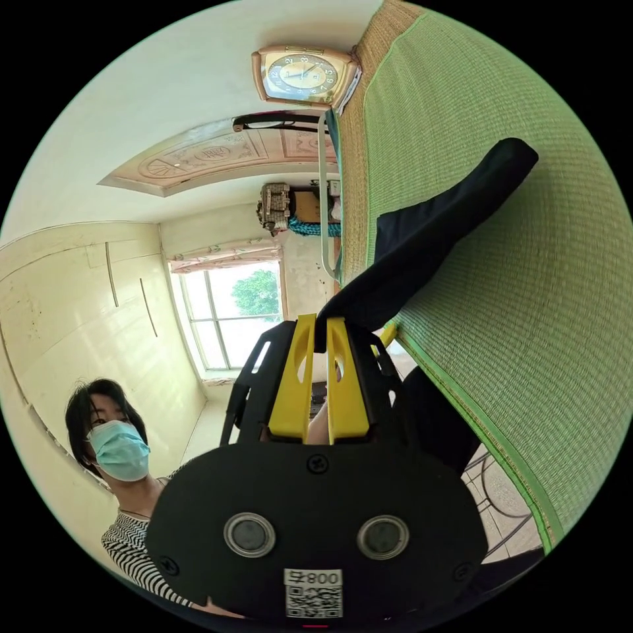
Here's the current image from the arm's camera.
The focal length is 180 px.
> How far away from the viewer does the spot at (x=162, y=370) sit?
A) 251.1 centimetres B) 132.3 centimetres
A
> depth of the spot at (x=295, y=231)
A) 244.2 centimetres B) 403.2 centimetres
A
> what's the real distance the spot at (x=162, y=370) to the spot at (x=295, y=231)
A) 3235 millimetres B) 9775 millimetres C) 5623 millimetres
A
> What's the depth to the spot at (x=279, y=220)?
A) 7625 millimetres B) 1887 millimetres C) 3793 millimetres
B
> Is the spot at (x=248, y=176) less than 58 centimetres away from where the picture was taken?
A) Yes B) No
B
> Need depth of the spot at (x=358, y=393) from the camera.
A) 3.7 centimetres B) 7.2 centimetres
B
